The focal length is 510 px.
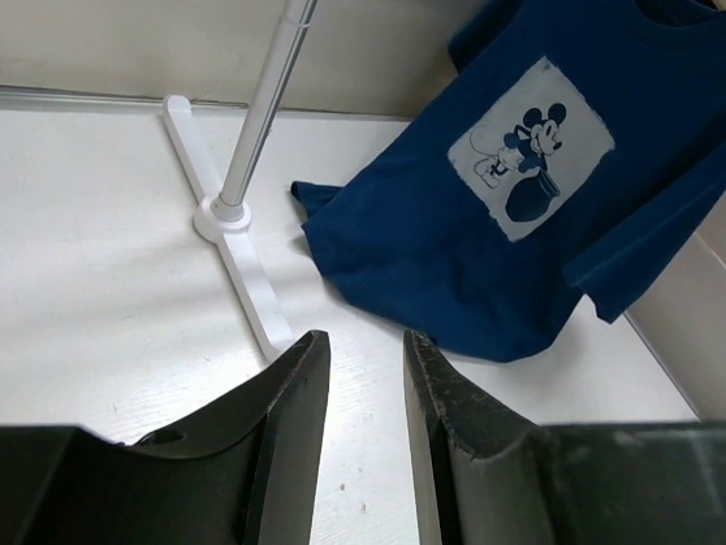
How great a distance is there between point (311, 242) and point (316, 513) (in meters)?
0.296

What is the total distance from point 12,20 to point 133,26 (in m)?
0.113

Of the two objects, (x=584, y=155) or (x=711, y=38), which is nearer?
(x=711, y=38)

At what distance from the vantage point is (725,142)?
0.499m

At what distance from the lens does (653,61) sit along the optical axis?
0.536m

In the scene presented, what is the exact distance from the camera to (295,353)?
0.399ft

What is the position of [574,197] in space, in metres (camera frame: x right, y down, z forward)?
(0.262, -0.094, 0.622)

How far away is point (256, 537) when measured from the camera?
0.220 ft

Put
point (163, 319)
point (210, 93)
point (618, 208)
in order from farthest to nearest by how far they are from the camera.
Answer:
point (210, 93) > point (618, 208) > point (163, 319)

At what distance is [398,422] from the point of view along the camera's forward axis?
52.3 centimetres

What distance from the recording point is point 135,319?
0.476 metres

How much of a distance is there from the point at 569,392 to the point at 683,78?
388 millimetres

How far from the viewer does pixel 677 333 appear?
0.789 meters

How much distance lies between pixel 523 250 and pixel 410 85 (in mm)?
373

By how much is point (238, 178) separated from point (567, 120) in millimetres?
391

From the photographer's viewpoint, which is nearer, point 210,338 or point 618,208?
point 210,338

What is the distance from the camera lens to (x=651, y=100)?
54.6cm

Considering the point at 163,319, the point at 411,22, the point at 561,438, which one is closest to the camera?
the point at 561,438

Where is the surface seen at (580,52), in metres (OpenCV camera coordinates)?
(0.253, -0.255, 0.582)

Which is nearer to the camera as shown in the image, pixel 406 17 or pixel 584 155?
pixel 584 155

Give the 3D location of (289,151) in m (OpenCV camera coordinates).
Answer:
(-0.099, -0.164, 0.700)

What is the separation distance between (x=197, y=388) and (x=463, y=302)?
0.330 meters

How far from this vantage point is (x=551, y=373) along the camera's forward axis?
0.654 meters
